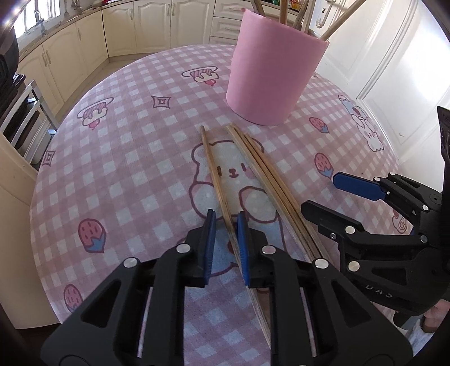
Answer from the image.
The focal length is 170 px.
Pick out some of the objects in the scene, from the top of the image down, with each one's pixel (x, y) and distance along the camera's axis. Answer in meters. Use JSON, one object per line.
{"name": "pink cup", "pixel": [273, 62], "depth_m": 0.117}
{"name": "wooden chopstick", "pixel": [287, 213], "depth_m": 0.132}
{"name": "wooden chopstick", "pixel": [312, 238], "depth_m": 0.125}

